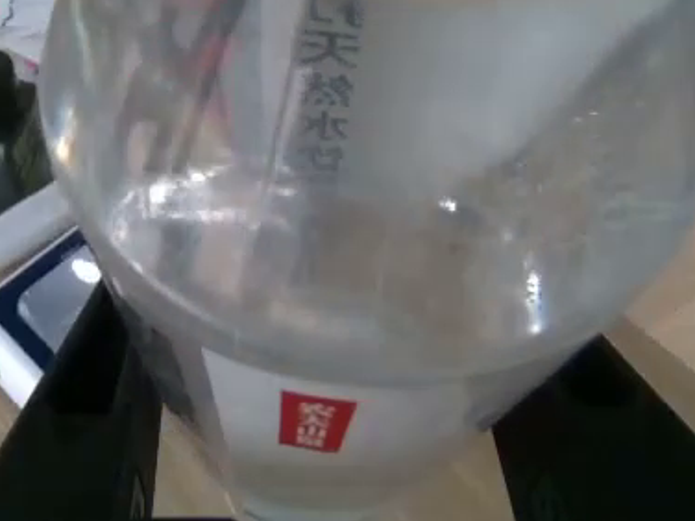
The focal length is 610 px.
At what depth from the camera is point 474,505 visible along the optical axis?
1.367 feet

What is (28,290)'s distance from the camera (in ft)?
1.10

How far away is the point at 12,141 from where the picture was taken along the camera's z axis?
342 millimetres

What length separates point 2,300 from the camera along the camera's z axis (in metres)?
0.33

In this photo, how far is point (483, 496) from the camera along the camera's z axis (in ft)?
1.38

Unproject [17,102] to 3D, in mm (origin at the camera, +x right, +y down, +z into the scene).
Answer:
(-205, -99, 348)

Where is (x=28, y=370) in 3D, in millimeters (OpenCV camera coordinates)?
(-178, 62, 314)

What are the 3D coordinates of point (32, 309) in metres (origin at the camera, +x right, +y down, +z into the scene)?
(-0.186, 0.029, 0.332)

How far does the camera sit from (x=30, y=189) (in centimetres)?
37.6

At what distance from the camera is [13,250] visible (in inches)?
13.32

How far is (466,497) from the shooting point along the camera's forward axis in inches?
16.45

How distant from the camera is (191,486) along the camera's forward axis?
1.190ft
